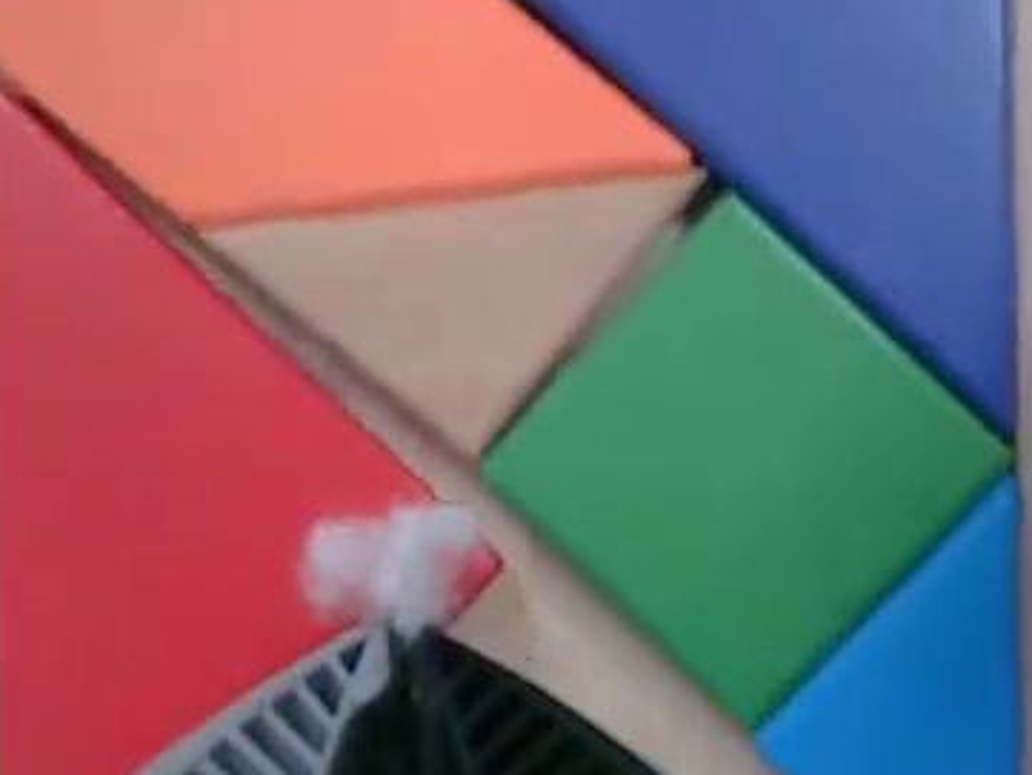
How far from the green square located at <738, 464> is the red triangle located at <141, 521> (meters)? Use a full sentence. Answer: The Euclidean distance from the red triangle located at <141, 521> to the green square located at <738, 464> measures 0.058 m.
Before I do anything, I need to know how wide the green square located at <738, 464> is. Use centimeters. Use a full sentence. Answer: To grasp the green square located at <738, 464>, the gripper must open about 3.6 cm.
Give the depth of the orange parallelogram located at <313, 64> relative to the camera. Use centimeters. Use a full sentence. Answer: The range from the camera to the orange parallelogram located at <313, 64> is 12.1 cm.
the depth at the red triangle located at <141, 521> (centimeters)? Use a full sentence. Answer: The red triangle located at <141, 521> is at a depth of 12.8 cm.
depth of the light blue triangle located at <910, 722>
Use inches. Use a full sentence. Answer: Along the camera's viewing axis, the light blue triangle located at <910, 722> is 4.8 in out.
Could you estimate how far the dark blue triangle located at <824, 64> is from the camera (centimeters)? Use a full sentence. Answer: In camera coordinates, the dark blue triangle located at <824, 64> has a depth of 11.5 cm.
